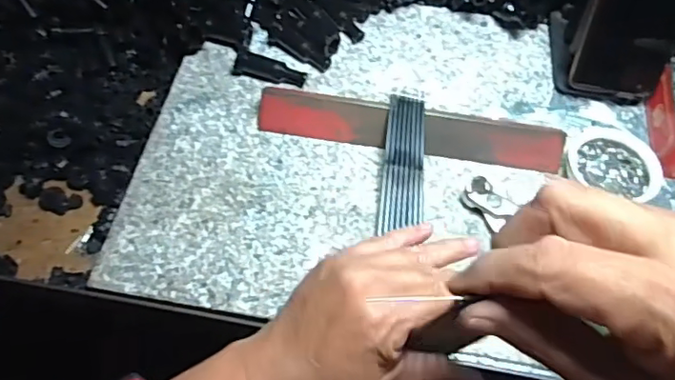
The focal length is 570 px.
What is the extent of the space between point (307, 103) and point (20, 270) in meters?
0.260

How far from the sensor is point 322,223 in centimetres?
45.4

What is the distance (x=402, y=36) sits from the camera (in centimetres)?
56.7

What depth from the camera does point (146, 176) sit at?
46.8 cm

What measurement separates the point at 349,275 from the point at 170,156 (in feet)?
0.826

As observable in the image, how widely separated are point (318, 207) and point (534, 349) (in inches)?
11.20

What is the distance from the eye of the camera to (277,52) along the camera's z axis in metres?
0.549

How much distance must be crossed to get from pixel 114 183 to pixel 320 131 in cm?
17.7

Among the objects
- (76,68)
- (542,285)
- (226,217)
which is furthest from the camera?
(76,68)

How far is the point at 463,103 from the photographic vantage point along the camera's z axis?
1.719 ft

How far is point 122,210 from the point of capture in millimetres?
453

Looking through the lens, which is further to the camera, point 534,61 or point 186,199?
point 534,61

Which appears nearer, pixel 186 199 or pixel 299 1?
pixel 186 199

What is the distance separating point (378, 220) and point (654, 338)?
29.9cm

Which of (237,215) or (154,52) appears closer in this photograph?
(237,215)

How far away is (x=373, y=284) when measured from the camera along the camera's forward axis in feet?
0.937

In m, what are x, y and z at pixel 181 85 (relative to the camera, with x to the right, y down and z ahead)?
(-0.142, -0.096, 0.520)

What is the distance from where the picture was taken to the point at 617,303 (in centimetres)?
16.2

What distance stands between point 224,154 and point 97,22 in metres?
0.194

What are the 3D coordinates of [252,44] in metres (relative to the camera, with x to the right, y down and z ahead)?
(-0.083, -0.142, 0.550)

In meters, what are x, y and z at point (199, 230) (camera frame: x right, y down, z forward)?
(-0.107, 0.031, 0.446)

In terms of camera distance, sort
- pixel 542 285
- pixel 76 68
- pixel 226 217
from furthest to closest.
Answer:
pixel 76 68 → pixel 226 217 → pixel 542 285

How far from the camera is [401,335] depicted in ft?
0.893
